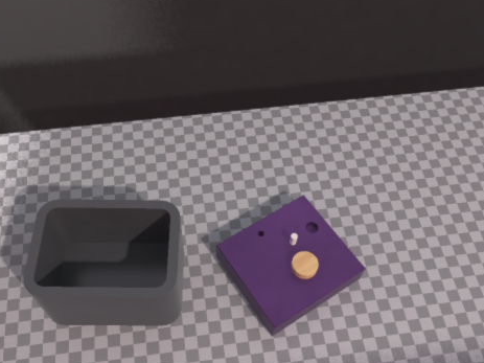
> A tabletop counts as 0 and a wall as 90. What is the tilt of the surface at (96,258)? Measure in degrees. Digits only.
0
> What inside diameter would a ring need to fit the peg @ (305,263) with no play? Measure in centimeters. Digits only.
1.8
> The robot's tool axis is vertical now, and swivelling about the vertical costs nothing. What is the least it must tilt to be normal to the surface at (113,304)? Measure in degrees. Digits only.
90
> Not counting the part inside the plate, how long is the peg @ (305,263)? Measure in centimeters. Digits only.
0.6
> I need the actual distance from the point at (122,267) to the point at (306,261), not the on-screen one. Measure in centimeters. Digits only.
13.5
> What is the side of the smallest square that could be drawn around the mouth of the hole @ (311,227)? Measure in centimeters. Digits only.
0.9
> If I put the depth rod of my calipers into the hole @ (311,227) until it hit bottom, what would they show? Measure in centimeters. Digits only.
0.5
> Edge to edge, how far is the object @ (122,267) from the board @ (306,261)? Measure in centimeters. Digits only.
2.4
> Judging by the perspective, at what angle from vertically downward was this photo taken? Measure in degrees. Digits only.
33
